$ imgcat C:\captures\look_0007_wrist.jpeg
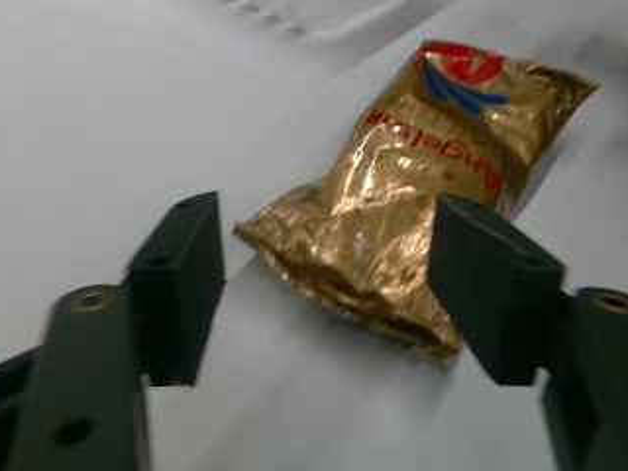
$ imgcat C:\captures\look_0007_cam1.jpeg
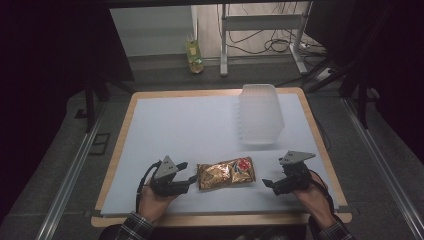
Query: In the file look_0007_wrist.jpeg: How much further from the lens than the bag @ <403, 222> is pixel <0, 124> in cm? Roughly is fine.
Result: 6 centimetres.
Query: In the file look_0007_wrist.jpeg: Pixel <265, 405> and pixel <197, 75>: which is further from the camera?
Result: Pixel <197, 75>.
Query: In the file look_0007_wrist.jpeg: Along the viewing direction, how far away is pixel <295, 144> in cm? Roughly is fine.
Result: 23 centimetres.
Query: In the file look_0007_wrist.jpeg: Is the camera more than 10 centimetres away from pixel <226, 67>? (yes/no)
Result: Yes.
